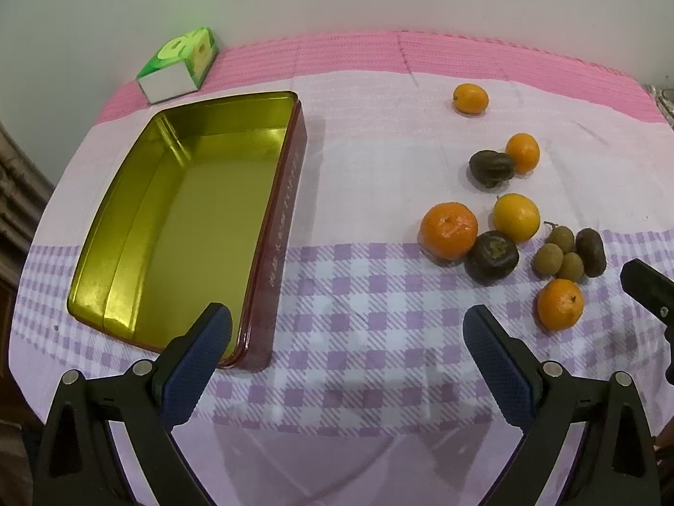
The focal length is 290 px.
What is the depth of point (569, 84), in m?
0.345
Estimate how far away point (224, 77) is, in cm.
37.9
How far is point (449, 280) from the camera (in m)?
0.200
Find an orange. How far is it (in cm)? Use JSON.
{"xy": [449, 228], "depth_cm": 18.8}
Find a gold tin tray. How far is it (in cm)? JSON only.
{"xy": [190, 228], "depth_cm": 23.7}
